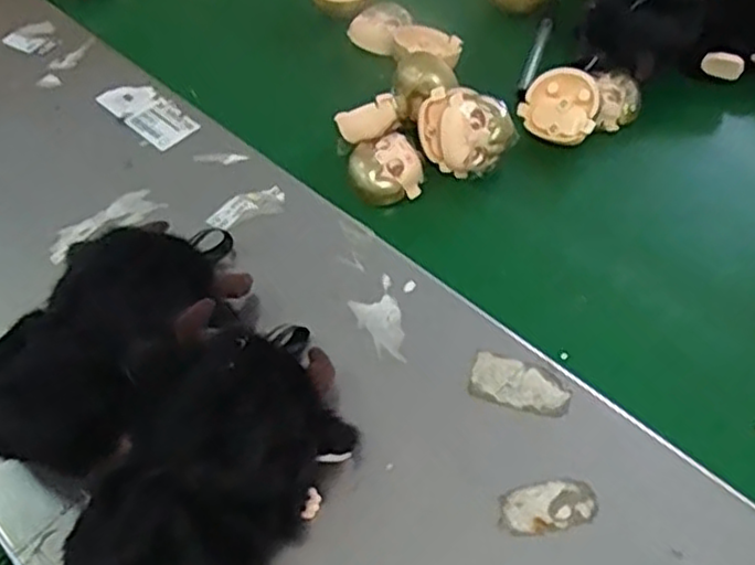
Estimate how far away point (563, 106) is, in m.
0.49
